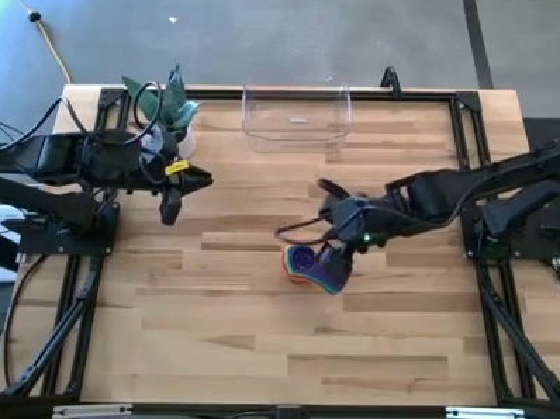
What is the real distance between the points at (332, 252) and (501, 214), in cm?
40.3
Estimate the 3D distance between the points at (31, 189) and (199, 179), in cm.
34.6
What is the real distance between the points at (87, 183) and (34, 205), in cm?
23.2
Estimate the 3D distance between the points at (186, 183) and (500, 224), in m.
0.611
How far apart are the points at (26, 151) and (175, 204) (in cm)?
23.7
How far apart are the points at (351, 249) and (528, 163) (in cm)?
29.7
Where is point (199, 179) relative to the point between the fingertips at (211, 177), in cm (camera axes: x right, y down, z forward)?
-1.7, 0.2, -3.1
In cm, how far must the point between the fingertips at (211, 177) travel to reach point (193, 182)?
4.5
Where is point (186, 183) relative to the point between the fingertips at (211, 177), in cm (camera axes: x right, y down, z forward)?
-3.8, 0.9, -3.7
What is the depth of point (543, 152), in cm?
63.4
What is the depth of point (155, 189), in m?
0.749
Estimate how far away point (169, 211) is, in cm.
69.8
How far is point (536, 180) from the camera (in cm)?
63.7
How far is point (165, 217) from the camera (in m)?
0.707
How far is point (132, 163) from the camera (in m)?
0.718
